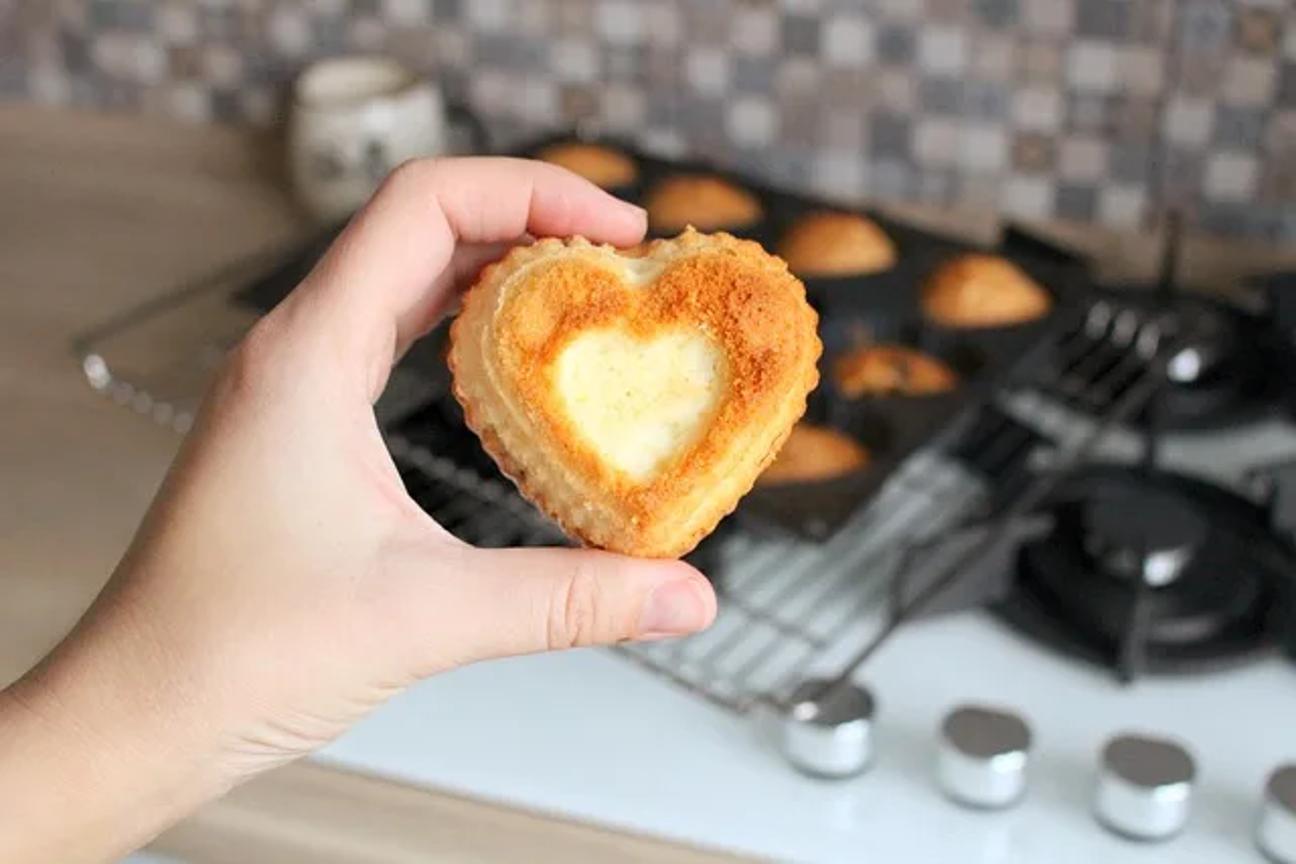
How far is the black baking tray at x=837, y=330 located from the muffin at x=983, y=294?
about 7 centimeters
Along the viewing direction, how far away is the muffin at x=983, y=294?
about 121 centimeters
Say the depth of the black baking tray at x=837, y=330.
about 120 centimeters
